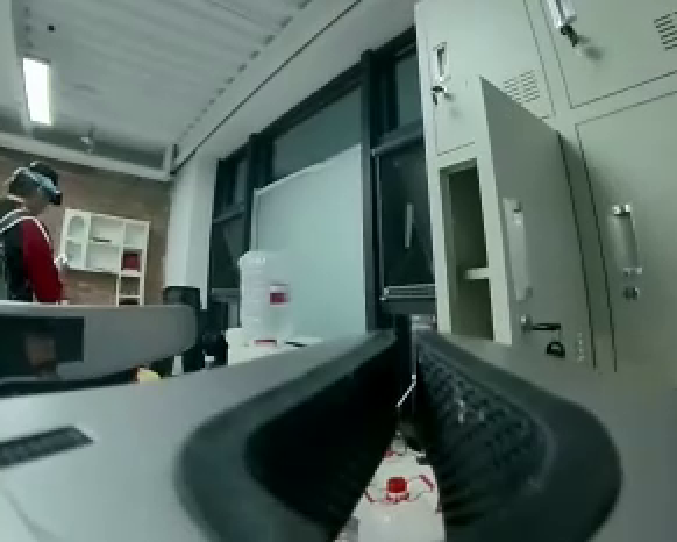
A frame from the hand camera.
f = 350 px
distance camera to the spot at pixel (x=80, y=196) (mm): 4043
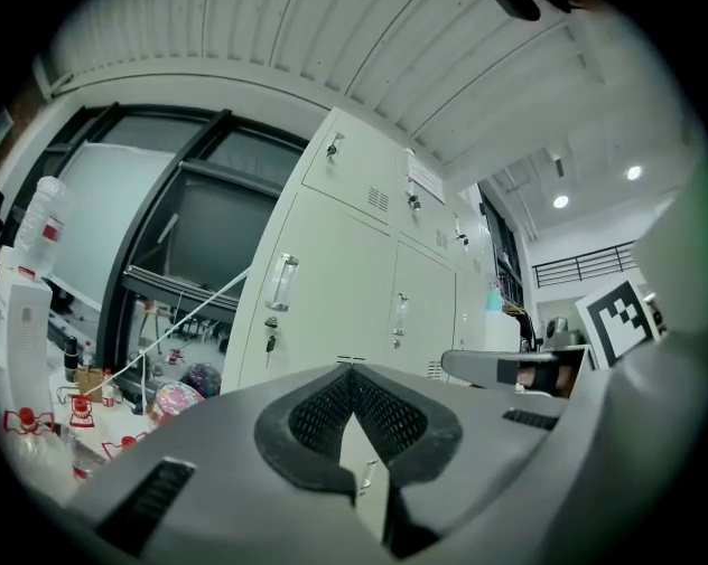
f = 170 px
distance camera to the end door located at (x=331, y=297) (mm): 339
